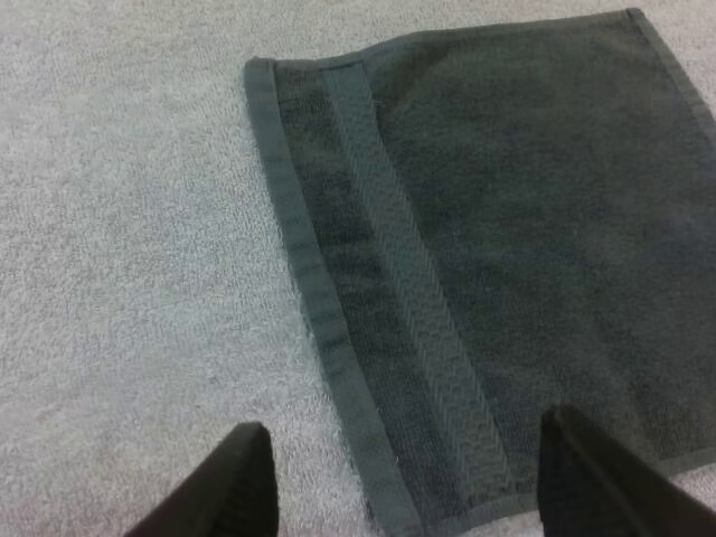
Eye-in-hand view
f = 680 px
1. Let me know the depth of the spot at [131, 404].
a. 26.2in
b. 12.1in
b.
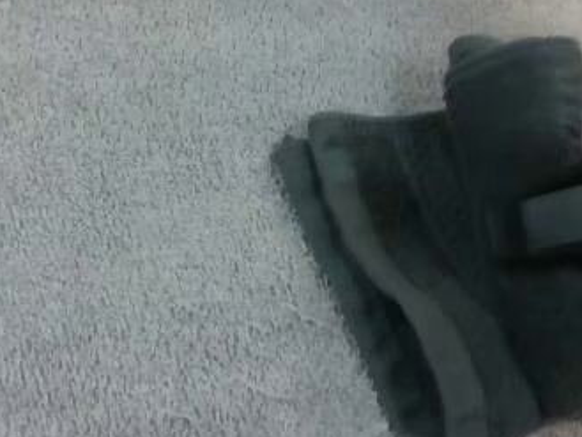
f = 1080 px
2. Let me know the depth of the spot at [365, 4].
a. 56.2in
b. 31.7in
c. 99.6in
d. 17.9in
d.
